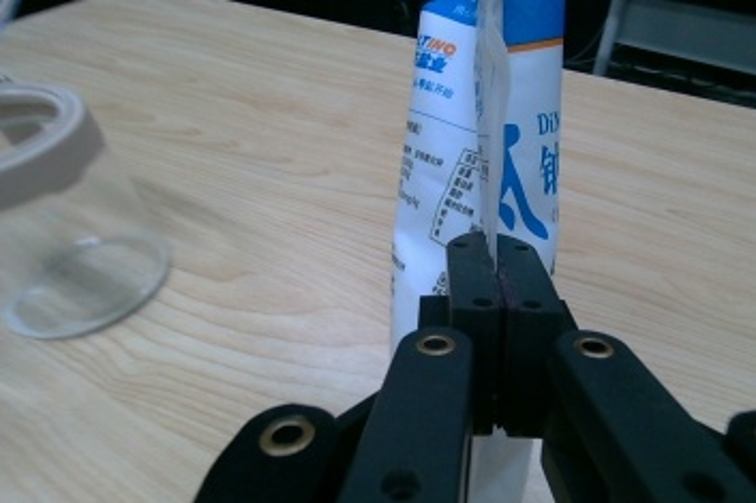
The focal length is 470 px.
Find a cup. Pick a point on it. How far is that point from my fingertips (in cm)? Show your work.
Where the fingertips would meet: pixel (485, 283), depth ≈ 11.2 cm
Cup: pixel (82, 251), depth ≈ 20.2 cm
Forward = object depth - fingertip depth = 20.2 - 11.2 = 9.0 cm
Right of the fingertips ≈ -16.9 cm
Down from the fingertips ≈ -0.9 cm
Straight-line distance = √(forward² + right² + down²) = √(9.0² + (-16.9)² + (-0.9)²) = 19.2 cm
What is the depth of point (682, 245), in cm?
27.7
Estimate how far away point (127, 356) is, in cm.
21.8
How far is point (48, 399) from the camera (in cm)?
20.2
